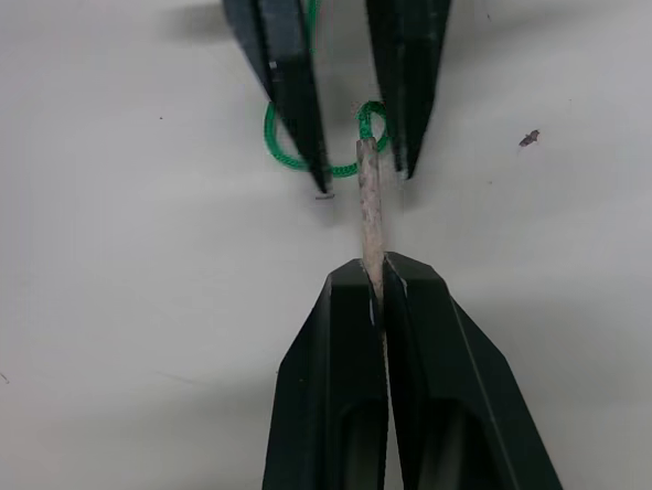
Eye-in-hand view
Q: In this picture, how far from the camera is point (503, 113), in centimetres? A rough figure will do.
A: 12 centimetres.
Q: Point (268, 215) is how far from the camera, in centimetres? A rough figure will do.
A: 11 centimetres.
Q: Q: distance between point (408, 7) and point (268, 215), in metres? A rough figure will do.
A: 0.06 metres.
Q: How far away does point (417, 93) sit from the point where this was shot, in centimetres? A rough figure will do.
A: 9 centimetres.
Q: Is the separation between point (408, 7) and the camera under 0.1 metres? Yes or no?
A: Yes.
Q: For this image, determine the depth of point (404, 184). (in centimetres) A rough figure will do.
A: 11 centimetres.
